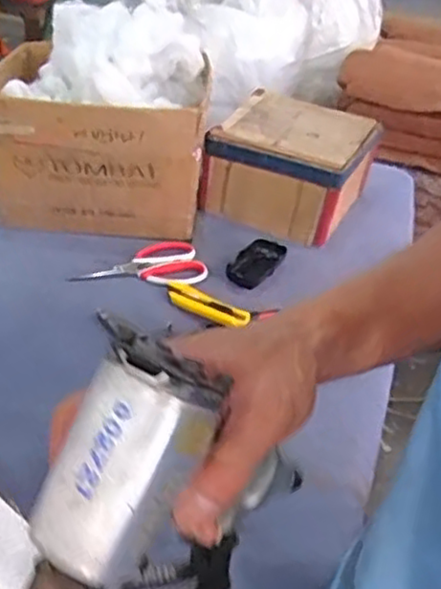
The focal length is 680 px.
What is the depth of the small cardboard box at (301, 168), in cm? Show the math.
Endpoints: (204, 144), (364, 187)
True size ~ 26.3 cm
Size in pixels = sqrt((364 - 204)**2 + (187 - 144)**2) = 166 px
Distance from the camera = focal length * true size / size in pixels = 680 * 26.3 / 166 = 107.7 cm
